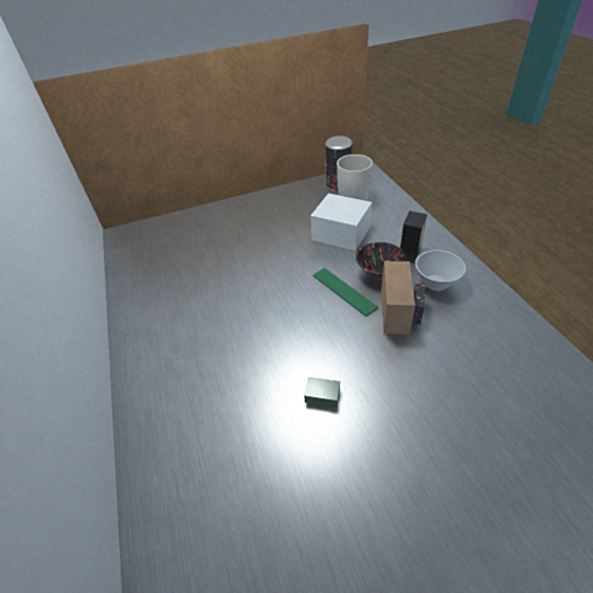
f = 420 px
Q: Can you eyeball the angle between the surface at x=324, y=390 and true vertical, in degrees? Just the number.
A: 90
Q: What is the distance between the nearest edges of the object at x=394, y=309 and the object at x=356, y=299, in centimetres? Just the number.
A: 0.7
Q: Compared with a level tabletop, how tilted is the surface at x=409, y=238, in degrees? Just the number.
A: 90
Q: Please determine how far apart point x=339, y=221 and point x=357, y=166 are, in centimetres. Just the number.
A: 20.5
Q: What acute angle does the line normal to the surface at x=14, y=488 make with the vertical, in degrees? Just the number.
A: 90
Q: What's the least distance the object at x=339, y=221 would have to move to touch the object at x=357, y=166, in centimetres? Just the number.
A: 3.0
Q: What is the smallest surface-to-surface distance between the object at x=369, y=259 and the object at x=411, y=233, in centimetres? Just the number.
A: 0.8
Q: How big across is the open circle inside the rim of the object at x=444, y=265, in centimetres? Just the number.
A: 8.6
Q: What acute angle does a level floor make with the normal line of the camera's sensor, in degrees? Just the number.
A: 45
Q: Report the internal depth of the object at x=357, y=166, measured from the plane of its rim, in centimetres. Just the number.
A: 11.2
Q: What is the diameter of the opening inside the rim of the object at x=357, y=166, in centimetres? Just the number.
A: 7.6
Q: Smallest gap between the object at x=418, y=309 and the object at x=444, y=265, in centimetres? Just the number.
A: 1.7
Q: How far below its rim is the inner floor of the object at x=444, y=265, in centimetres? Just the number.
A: 4.5
